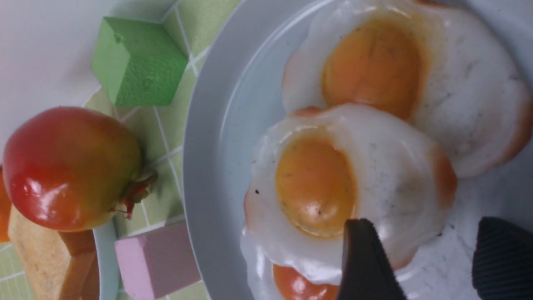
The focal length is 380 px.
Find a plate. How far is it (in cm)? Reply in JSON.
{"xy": [235, 108], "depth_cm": 19.4}
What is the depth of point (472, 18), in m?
0.117
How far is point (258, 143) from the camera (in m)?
0.169
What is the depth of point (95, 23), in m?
0.216
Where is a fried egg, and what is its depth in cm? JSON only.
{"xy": [347, 165], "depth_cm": 13.8}
